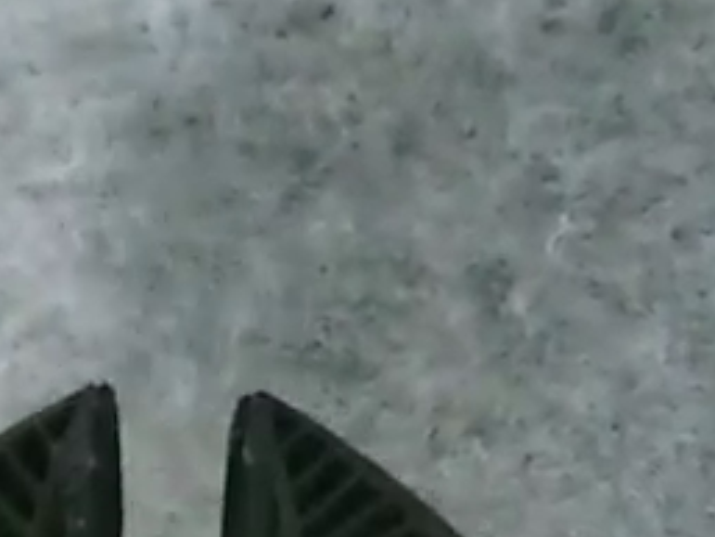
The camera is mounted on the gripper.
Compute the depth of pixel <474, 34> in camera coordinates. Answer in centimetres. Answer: I'd estimate 13.5 centimetres.
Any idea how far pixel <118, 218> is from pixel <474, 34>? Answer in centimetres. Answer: Just about 4.3 centimetres.
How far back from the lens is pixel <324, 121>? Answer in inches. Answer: 5.3 inches, roughly.
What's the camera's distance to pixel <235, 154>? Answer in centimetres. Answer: It's roughly 13.4 centimetres from the lens.
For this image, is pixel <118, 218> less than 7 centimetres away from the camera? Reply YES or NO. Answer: NO
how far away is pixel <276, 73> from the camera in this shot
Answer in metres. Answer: 0.133 metres, roughly.
